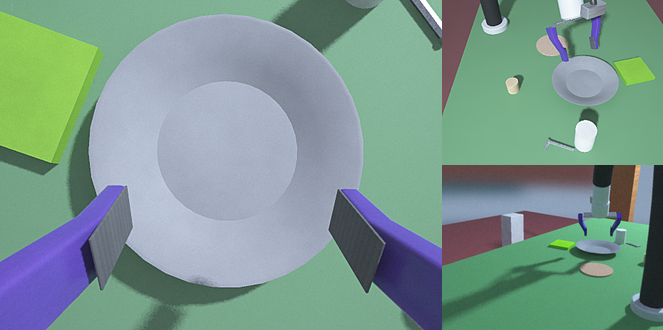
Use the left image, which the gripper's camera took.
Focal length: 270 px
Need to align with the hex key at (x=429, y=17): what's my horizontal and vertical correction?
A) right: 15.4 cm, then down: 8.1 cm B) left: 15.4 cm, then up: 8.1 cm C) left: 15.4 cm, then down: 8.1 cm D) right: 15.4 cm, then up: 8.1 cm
D) right: 15.4 cm, then up: 8.1 cm
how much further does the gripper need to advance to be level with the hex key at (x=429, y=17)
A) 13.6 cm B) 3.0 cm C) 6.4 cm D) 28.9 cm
A) 13.6 cm
